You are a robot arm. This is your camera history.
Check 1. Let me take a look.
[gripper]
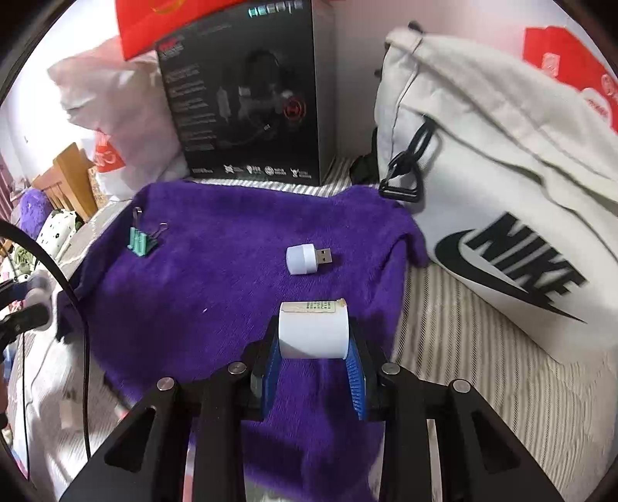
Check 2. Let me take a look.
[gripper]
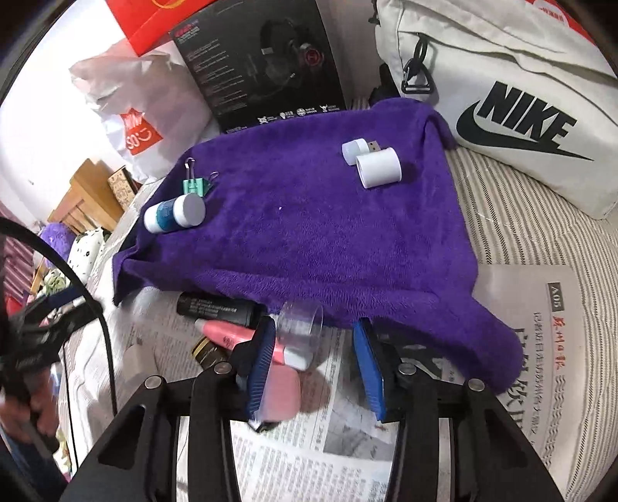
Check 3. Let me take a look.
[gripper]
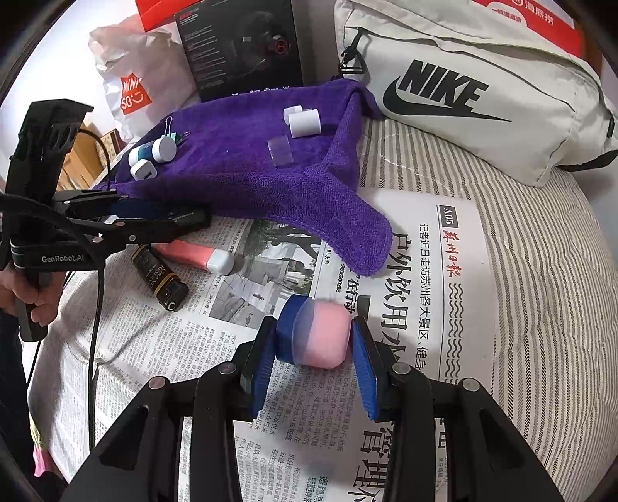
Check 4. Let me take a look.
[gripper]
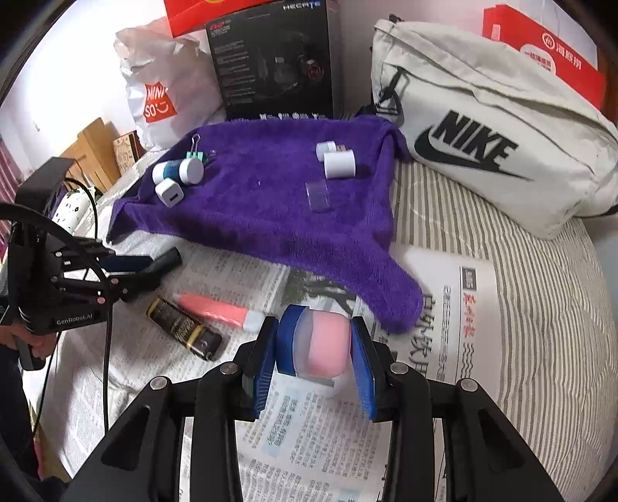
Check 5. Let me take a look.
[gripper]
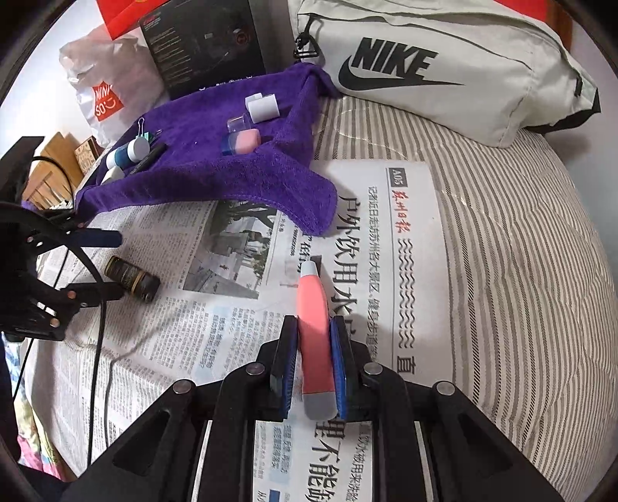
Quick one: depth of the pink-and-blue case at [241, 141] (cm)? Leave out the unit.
18.9
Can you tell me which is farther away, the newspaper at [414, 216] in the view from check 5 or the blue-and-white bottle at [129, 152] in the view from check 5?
blue-and-white bottle
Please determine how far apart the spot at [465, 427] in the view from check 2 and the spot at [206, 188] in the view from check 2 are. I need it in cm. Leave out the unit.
30.9
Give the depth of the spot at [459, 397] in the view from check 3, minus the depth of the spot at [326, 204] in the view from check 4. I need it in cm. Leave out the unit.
-15.4
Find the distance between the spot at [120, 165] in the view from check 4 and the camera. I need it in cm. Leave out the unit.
62.6
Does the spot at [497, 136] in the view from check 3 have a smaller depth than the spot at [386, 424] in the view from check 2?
No.
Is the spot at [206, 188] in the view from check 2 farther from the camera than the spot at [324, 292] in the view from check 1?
Yes.
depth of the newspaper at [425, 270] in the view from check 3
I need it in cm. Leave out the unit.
13.5
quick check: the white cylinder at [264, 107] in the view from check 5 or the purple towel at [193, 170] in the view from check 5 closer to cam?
purple towel
